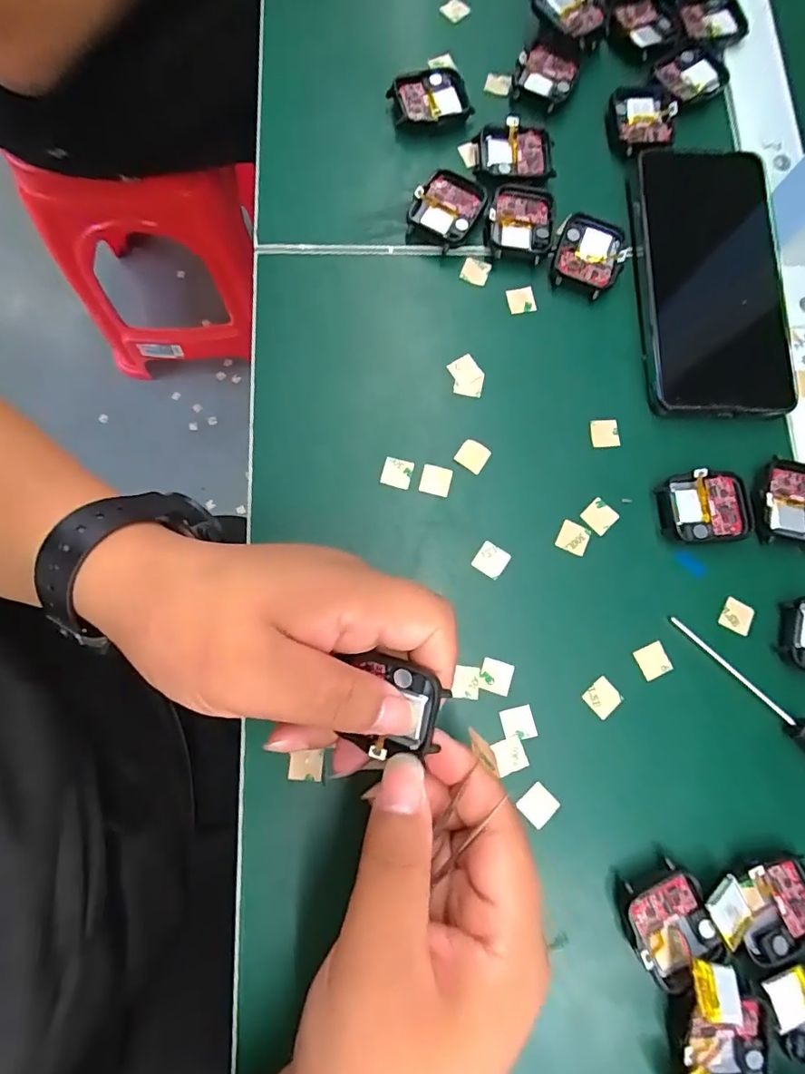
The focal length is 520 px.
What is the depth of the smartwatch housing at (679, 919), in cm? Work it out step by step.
Opposite edges: (629, 884), (676, 994)
Real size ≈ 5.4 cm
Size in the image = √((676 − 629)² + (994 − 884)²) = 120 px
Distance from the camera = focal length × real size ÷ size in the image = 520 × 5.4 ÷ 120 = 23.4 cm
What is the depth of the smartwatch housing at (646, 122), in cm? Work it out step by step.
Opposite edges: (630, 87), (630, 157)
Real size ≈ 4.3 cm
Size in the image = 157 − 87 = 70 px
Distance from the camera = focal length × real size ÷ size in the image = 520 × 4.3 ÷ 70 = 31.9 cm
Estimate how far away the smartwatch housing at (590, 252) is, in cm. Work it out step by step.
Opposite edges: (617, 226), (589, 300)
Real size ≈ 4.5 cm
Size in the image = √((617 − 589)² + (300 − 226)²) = 79 px
Distance from the camera = focal length × real size ÷ size in the image = 520 × 4.5 ÷ 79 = 29.6 cm
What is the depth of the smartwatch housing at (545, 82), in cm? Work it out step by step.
Opposite edges: (515, 66), (574, 90)
Real size ≈ 3.9 cm
Size in the image = √((574 − 515)² + (90 − 66)²) = 64 px
Distance from the camera = focal length × real size ÷ size in the image = 520 × 3.9 ÷ 64 = 31.7 cm
